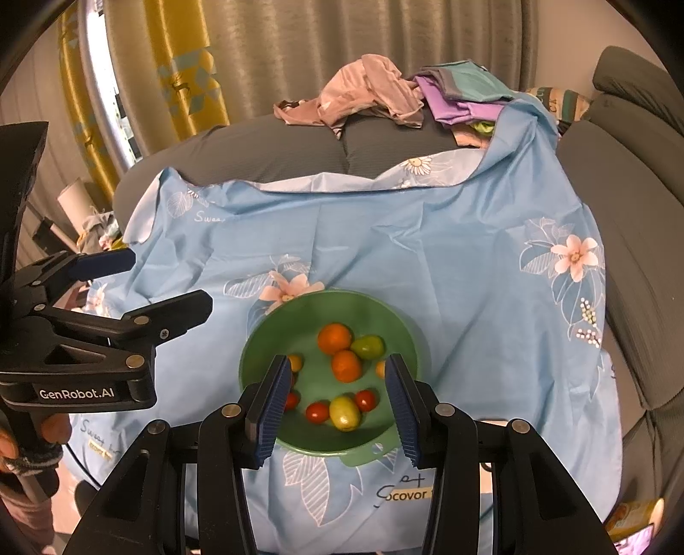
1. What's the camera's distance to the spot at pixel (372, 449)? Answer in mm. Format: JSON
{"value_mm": 213}
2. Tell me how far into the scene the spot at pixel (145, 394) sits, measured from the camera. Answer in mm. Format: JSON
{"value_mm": 71}
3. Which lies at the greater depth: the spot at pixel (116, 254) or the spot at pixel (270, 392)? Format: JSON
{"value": "spot at pixel (116, 254)"}
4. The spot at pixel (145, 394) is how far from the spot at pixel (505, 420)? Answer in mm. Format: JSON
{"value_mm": 380}
